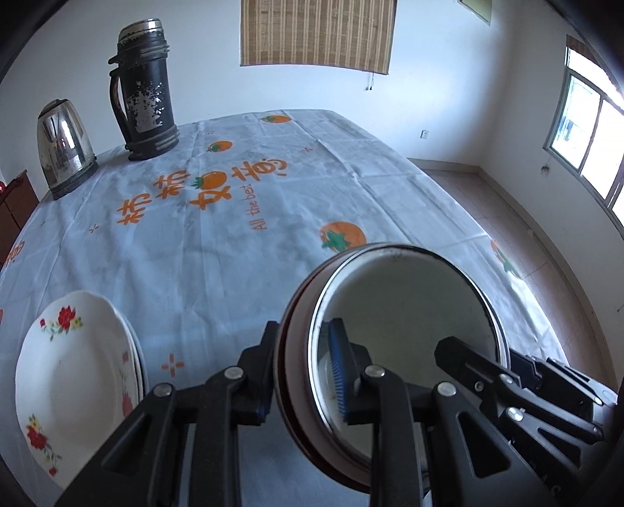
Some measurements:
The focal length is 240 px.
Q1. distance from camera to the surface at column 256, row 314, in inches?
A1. 7.7 in

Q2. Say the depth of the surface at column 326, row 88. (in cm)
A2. 146.1 cm

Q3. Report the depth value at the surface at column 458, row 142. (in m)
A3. 2.122 m

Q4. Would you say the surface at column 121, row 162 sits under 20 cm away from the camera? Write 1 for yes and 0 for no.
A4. 0

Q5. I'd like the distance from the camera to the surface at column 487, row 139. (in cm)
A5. 212.2 cm

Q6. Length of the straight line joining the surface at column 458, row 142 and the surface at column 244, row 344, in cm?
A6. 311.1 cm

